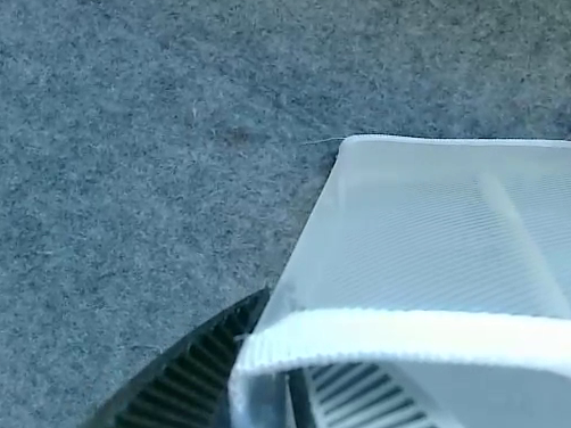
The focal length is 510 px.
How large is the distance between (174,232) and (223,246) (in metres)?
0.027

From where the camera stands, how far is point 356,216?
258 millimetres

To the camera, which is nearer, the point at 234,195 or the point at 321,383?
the point at 321,383

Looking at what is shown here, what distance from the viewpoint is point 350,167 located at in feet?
0.879

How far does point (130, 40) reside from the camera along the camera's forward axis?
0.948 ft

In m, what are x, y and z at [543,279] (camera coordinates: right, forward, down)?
(0.119, 0.238, 0.030)

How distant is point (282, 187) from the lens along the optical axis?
0.894ft

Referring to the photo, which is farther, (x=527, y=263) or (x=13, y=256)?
(x=13, y=256)

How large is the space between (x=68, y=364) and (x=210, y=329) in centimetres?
18.7

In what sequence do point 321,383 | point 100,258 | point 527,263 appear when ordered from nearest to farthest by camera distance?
point 321,383 → point 527,263 → point 100,258

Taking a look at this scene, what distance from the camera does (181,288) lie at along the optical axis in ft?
0.875

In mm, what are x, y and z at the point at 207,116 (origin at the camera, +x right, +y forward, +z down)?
(-42, 280, -53)

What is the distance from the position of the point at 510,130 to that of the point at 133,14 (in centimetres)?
21.4

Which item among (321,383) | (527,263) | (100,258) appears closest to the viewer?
(321,383)

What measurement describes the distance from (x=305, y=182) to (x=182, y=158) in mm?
67

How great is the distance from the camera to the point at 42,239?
27.3 centimetres

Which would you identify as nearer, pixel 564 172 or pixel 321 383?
pixel 321 383

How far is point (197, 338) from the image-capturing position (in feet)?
0.348

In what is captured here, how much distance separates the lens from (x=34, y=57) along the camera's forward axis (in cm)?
29.0

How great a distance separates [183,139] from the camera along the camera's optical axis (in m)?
0.279

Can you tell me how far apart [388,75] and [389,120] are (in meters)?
0.025

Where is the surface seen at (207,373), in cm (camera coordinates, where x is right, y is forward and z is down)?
(-1.5, 9.8, 3.1)

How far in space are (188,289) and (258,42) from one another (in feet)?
0.456
